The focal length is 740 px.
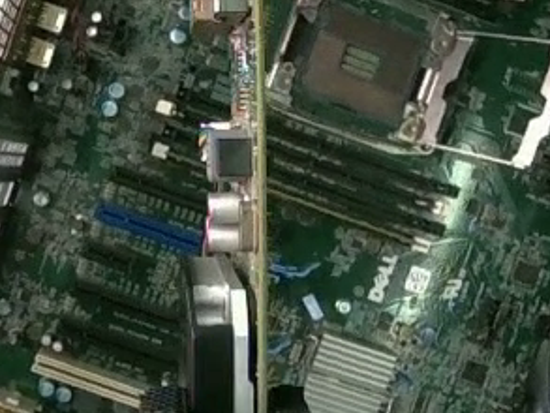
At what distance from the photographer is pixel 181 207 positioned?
0.375m

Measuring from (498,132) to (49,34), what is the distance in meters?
0.235

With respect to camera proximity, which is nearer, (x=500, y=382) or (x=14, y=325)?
(x=14, y=325)

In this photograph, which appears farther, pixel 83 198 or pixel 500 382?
pixel 500 382

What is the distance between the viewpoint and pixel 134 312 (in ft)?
1.230

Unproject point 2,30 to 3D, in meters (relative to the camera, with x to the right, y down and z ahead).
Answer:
(-0.120, -0.077, 0.312)

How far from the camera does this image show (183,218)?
1.233 ft

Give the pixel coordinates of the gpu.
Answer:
(239, 8)

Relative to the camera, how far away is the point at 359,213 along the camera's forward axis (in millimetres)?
389

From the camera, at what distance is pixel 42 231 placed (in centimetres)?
36.4

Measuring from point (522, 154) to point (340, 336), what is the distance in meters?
0.126

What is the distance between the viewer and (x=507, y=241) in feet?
1.326

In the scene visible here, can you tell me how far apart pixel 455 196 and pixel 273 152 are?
9.7 cm

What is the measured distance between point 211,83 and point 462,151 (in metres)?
0.135

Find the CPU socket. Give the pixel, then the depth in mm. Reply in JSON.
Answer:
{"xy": [363, 62], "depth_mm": 385}

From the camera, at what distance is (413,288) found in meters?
0.397

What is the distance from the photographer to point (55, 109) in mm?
364

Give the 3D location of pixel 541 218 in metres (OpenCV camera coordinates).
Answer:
(0.139, 0.006, 0.407)
